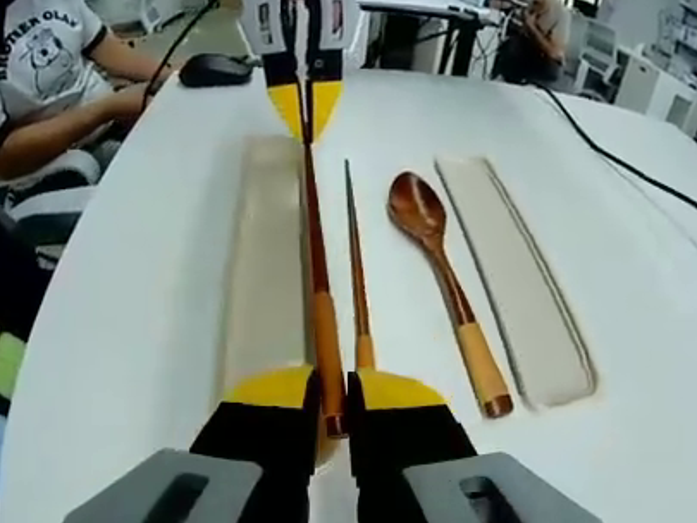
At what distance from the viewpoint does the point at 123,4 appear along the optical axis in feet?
5.77

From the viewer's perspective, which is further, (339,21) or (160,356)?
(339,21)

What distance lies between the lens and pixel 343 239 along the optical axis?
9.25 inches

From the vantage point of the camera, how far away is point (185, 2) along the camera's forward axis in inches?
122.86

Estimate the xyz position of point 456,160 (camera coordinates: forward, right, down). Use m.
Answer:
(0.318, 0.102, -0.091)

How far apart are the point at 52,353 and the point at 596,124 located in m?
0.71

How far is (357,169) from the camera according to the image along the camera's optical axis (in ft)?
0.95

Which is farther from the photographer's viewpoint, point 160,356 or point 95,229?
point 95,229

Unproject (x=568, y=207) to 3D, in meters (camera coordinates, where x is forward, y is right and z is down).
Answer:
(0.290, 0.205, -0.043)

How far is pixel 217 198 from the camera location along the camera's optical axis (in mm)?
248

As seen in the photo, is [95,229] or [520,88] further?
[520,88]

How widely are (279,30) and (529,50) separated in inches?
87.58

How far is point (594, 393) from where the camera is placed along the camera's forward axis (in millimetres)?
167

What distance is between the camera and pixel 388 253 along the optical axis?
0.23 meters

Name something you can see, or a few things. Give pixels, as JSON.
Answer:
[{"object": "light chopstick", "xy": [315, 245]}]

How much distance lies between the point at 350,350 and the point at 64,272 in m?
0.18

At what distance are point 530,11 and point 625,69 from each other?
1415 millimetres

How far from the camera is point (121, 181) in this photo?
24.8 centimetres
